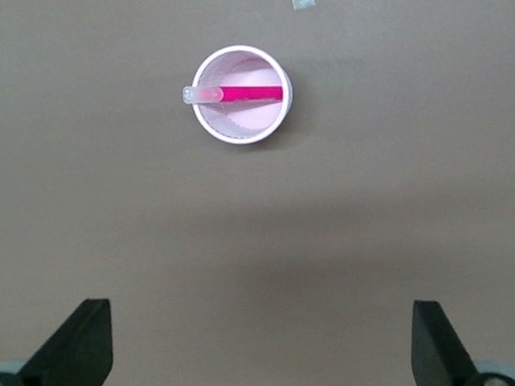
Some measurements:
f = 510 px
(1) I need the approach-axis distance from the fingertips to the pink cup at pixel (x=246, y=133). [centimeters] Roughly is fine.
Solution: 35 centimeters
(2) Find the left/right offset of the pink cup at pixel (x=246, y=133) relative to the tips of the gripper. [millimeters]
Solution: left 40 millimeters
